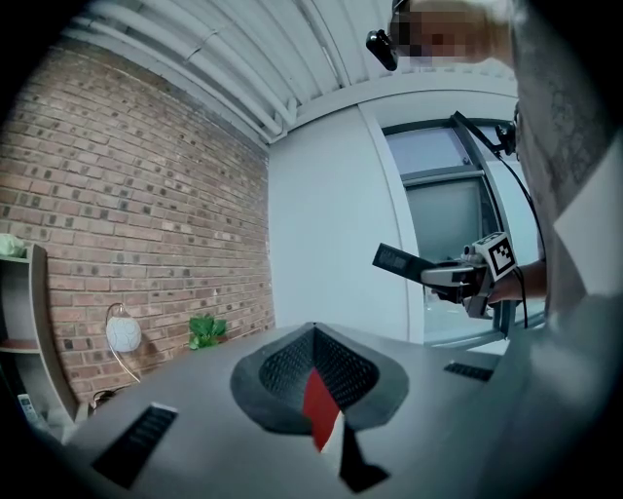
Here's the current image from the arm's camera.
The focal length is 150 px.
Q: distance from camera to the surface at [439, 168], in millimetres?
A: 1068
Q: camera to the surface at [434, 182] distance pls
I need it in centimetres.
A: 104.7
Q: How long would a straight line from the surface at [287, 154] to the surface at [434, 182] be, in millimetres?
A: 1456
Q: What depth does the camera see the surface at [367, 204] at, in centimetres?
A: 99.1
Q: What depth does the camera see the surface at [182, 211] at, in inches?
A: 26.0
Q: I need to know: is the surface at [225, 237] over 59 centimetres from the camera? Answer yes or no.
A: yes
